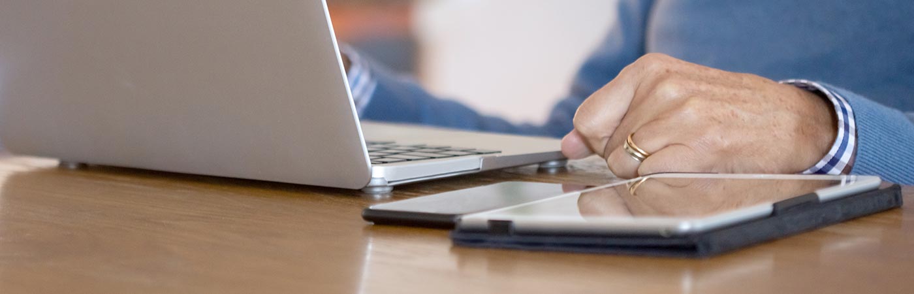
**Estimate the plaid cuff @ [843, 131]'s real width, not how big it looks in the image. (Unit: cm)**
7.1

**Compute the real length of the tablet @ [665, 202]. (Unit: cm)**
22.1

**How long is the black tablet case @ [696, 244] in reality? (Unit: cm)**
22.7

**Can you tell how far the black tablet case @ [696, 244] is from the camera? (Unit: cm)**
60.1

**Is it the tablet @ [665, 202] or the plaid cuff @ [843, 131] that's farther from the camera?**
plaid cuff

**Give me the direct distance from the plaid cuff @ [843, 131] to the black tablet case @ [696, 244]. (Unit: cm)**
42.5

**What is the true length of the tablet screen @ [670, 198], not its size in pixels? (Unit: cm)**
19.6

